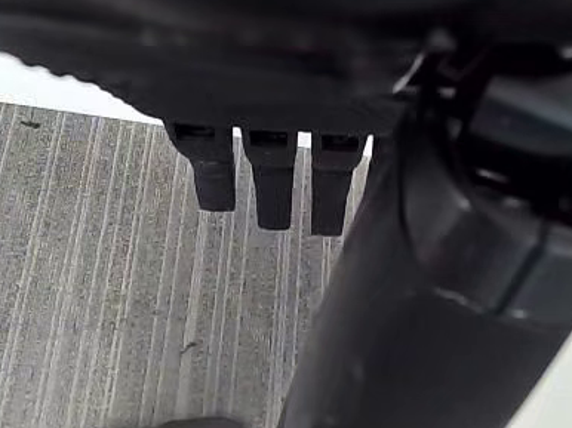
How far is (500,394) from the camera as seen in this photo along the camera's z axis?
5.9 cm

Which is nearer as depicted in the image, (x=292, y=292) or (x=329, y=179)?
(x=329, y=179)

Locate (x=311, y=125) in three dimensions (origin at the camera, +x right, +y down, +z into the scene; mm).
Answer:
(5, -17, 86)

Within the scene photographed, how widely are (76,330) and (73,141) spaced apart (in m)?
0.28

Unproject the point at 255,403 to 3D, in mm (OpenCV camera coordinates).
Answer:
(-39, 254, 606)

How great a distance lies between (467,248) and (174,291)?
63.2 cm

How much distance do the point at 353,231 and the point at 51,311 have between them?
664 millimetres

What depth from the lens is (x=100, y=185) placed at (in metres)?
0.69

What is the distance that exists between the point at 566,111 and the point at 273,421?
62.5cm

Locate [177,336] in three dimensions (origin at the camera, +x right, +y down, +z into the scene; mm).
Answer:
(-145, 167, 630)

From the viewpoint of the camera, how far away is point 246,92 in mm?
69

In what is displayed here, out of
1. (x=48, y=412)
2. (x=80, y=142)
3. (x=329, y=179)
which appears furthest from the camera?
(x=80, y=142)

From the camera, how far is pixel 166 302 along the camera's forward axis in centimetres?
64.4

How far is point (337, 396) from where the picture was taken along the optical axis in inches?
2.55

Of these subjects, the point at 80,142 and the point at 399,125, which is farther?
the point at 80,142

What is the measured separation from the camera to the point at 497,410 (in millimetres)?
62

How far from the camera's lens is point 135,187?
0.69 meters

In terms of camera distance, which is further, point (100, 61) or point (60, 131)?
point (60, 131)

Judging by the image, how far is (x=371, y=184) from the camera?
0.06 metres

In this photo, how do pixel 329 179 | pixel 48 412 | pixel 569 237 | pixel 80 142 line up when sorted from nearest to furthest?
pixel 569 237 → pixel 329 179 → pixel 48 412 → pixel 80 142

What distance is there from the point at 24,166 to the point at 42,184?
3.7cm

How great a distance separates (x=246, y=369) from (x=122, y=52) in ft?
1.99

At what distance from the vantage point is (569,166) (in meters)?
0.05
